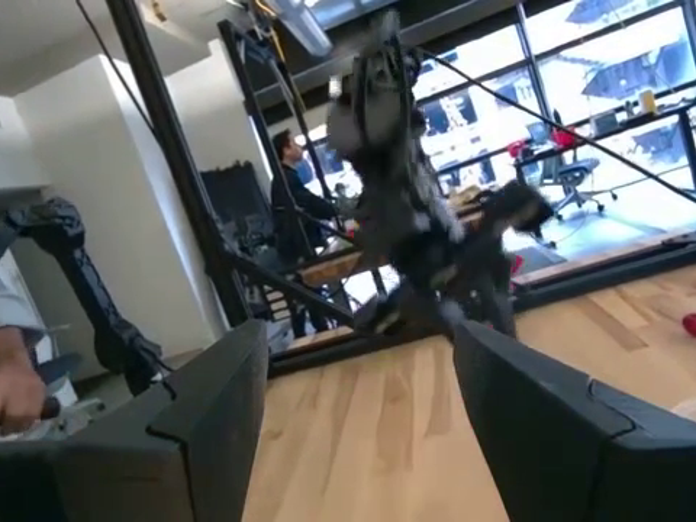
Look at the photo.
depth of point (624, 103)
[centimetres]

Approximately 395 centimetres.

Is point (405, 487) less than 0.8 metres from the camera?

Yep

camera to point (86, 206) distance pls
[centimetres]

400 centimetres from the camera.

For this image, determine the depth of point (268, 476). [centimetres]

It's about 52 centimetres away.

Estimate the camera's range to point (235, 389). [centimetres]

8 centimetres, roughly.

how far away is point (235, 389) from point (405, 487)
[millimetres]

It comes to 401 millimetres.

